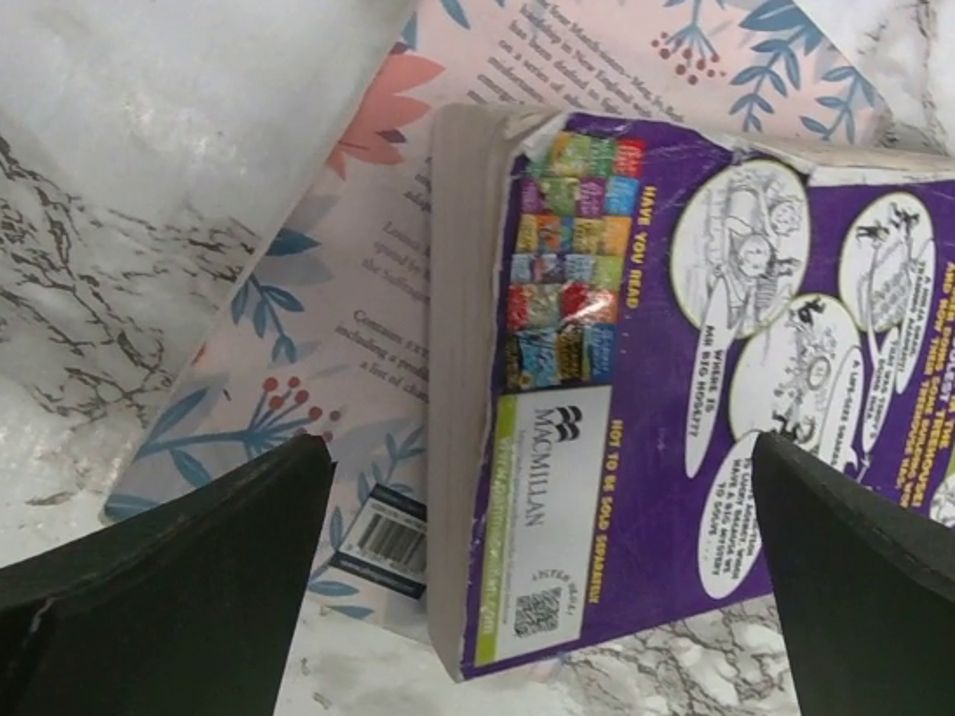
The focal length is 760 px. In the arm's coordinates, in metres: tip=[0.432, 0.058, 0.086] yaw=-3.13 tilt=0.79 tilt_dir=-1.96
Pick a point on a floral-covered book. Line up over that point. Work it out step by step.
Floral-covered book: at (337, 295)
Where the gripper would land: (519, 435)
Offset right in the image ≈ -0.034 m
Offset up in the image ≈ 0.028 m
Image right, in the arm's axes = (cos(yaw), sin(yaw)) = (cos(-3.13), sin(-3.13)) = (-1.000, -0.012)
Image up, in the arm's axes = (-sin(yaw), cos(yaw)) = (0.012, -1.000)
Move = offset right × image right + offset up × image up = -0.034 × (-1.000, -0.012) + 0.028 × (0.012, -1.000) = (0.034, -0.028) m
Goal = tip + move = (0.432, 0.058) + (0.034, -0.028) = (0.466, 0.030) m
Length of the move = √(0.034² + (-0.028)²) = 0.044 m
Lined up to begin with (within 0.02 m)? 0.044 ≥ 0.02, so no
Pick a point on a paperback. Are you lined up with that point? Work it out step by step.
Paperback: at (738, 349)
Where the gripper would land: (519, 435)
Offset right in the image ≈ 0.058 m
Offset up in the image ≈ 0.014 m
Image right, in the arm's axes = (cos(yaw), sin(yaw)) = (cos(-3.13), sin(-3.13)) = (-1.000, -0.012)
Image up, in the arm's axes = (-sin(yaw), cos(yaw)) = (0.012, -1.000)
Move = offset right × image right + offset up × image up = 0.058 × (-1.000, -0.012) + 0.014 × (0.012, -1.000) = (-0.058, -0.015) m
Goal = tip + move = (0.432, 0.058) + (-0.058, -0.015) = (0.374, 0.043) m
Length of the move = √((-0.058)² + (-0.015)²) = 0.060 m
Lined up (within 0.02 m)? 0.060 ≥ 0.02, so no
